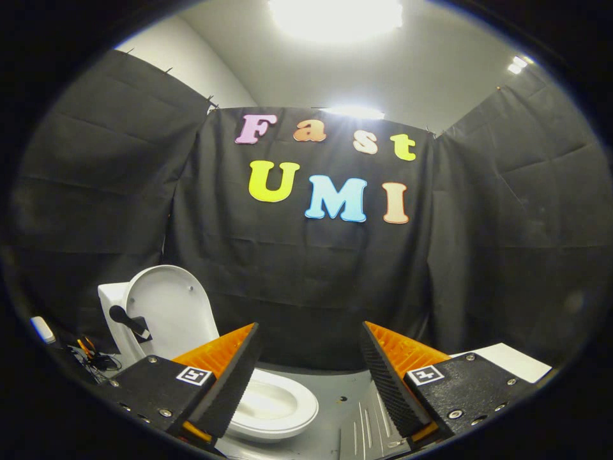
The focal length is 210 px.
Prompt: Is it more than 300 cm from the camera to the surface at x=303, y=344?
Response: No.

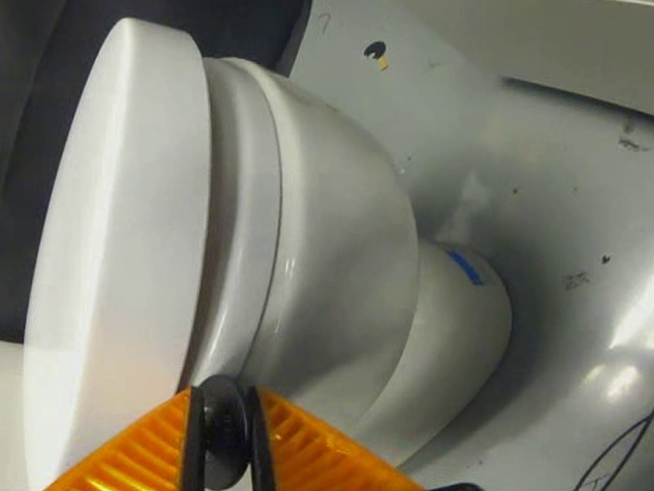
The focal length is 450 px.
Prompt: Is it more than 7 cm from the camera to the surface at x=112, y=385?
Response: Yes.

